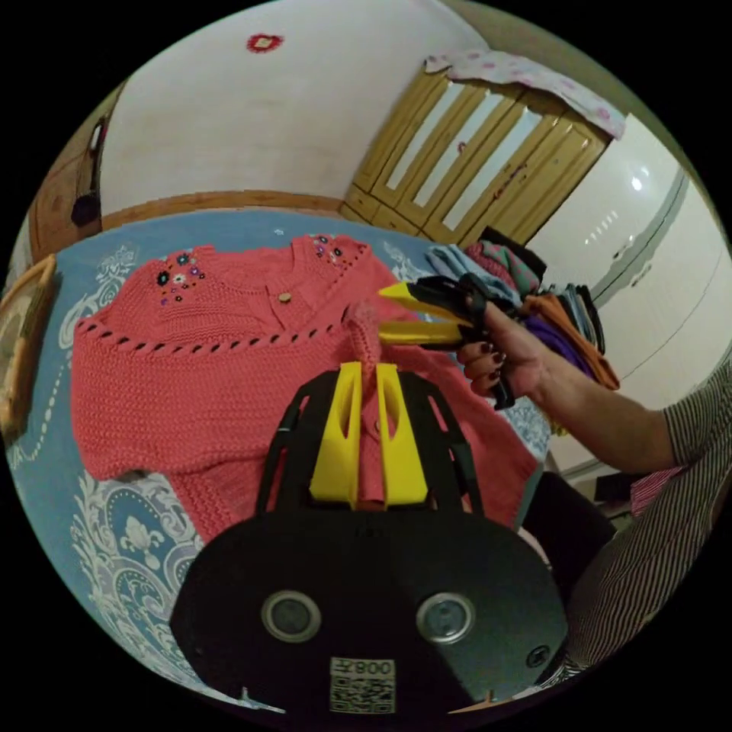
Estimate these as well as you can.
closest between the surface at (x=430, y=219) and the surface at (x=364, y=191)	the surface at (x=430, y=219)
the surface at (x=549, y=341) z distance from camera	2.2 feet
the surface at (x=380, y=202) to the surface at (x=549, y=341) straight line	9.4 feet
farther one between the surface at (x=380, y=202) and the surface at (x=442, y=228)	the surface at (x=380, y=202)
the surface at (x=535, y=463)–the surface at (x=430, y=219) distance	8.5 feet
depth gap the surface at (x=401, y=190) vs the surface at (x=535, y=463)	5.2 feet
Distance (the surface at (x=442, y=228), the surface at (x=401, y=190))	2.7 feet
